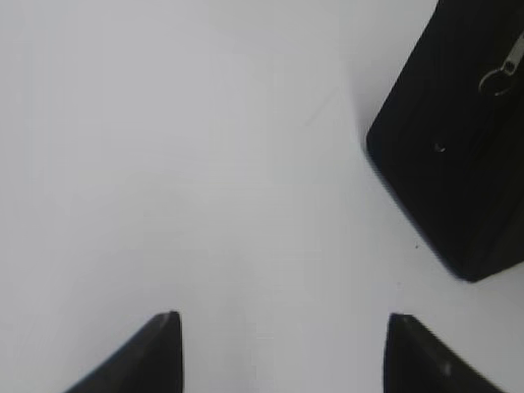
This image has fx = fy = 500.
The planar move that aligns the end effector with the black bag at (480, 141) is 13.2 cm to the right and 0.3 cm up.
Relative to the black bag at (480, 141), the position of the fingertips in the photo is lower.
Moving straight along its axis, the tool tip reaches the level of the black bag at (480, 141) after 22.9 cm.
